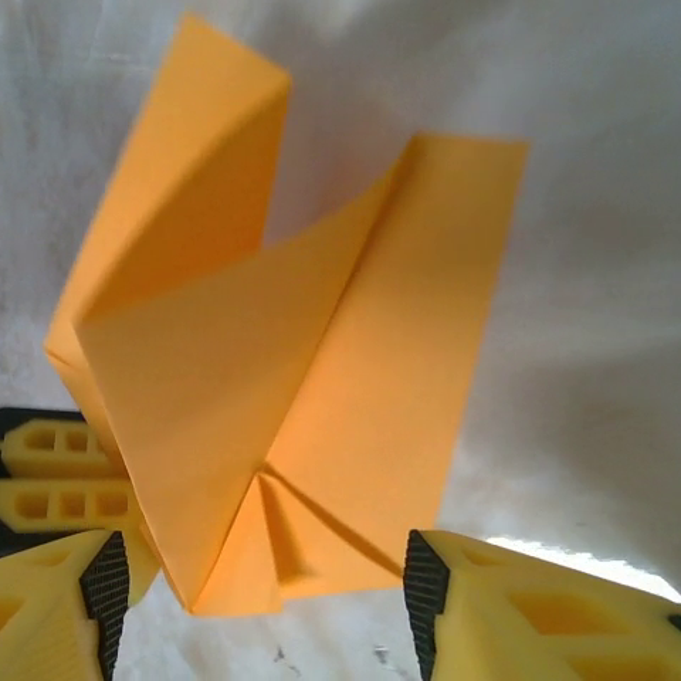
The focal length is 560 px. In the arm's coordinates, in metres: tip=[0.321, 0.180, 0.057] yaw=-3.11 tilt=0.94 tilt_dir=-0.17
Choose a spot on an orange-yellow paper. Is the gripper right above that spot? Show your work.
Orange-yellow paper: pixel (278, 389)
Spot straight below the gripper: (439, 473)
Error right in the image ≈ -0.042 m
Error up in the image ≈ 0.009 m
Image right, in the arm's axes = (cos(yaw), sin(yaw)) = (cos(-3.11), sin(-3.11)) = (-1.000, -0.032)
Image up, in the arm's axes = (-sin(yaw), cos(yaw)) = (0.032, -1.000)
Move = error right · image right + error up · image up = -0.042 · (-1.000, -0.032) + 0.009 · (0.032, -1.000) = (0.042, -0.008) m
New position = tip + move = (0.321, 0.180) + (0.042, -0.008) = (0.363, 0.172) m
Distance to move = √(0.042² + (-0.008)²) = 0.043 m
Lined up (within 0.02 m)? 0.043 ≥ 0.02, so no
